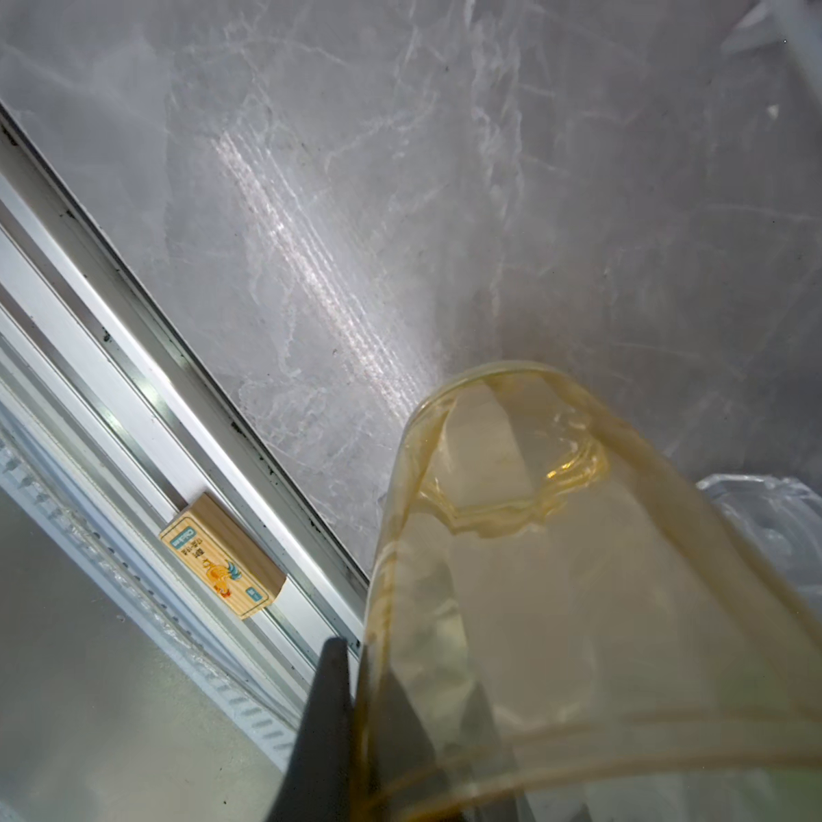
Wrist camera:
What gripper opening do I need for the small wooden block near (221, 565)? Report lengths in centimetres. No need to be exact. 3 centimetres
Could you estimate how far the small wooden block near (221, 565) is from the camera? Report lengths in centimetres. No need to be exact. 22 centimetres
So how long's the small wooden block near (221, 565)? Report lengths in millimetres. 61 millimetres
